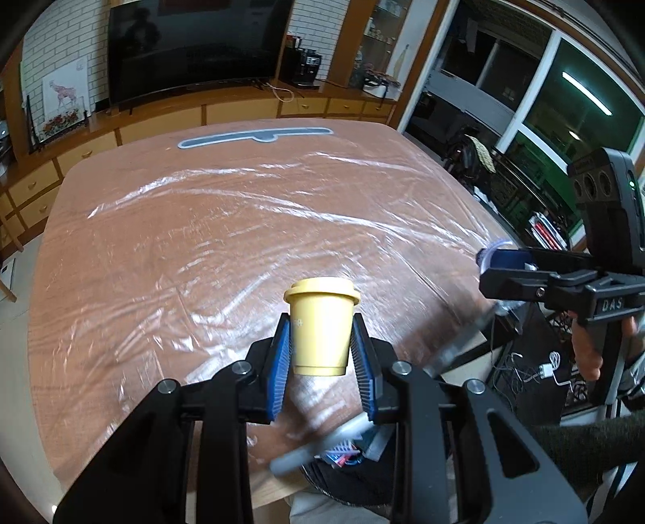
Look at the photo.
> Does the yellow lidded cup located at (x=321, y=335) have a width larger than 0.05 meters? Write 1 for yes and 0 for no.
0
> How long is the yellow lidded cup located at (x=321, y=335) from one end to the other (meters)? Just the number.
0.041
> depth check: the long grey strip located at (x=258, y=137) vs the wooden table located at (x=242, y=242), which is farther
long grey strip
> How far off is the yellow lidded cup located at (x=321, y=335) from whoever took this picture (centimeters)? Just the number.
9.7
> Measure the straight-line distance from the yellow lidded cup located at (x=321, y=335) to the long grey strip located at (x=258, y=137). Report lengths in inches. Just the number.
13.7
